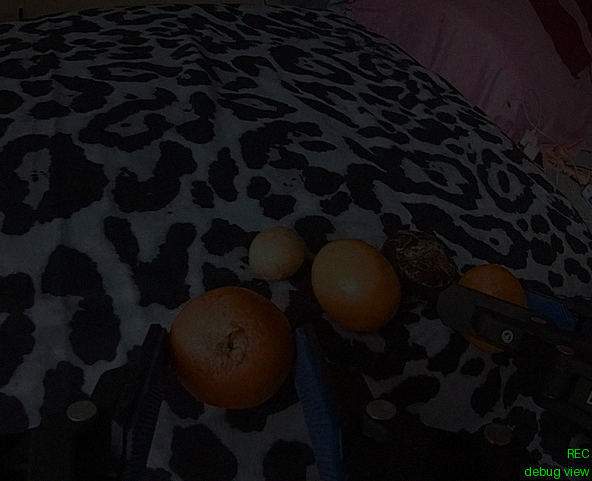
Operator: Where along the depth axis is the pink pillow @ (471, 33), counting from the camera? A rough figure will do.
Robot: ~100 centimetres
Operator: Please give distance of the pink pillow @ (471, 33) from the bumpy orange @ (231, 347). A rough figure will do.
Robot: ~124 centimetres
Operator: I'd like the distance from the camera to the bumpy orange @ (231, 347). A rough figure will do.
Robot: ~11 centimetres
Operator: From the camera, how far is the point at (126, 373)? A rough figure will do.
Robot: ~9 centimetres
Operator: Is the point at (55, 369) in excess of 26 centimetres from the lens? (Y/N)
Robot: N
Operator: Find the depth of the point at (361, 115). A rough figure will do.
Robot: ~31 centimetres
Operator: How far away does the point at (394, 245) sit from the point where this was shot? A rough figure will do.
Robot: ~20 centimetres
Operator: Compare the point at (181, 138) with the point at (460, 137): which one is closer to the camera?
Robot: The point at (181, 138)
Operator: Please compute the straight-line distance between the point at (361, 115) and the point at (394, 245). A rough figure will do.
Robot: ~14 centimetres
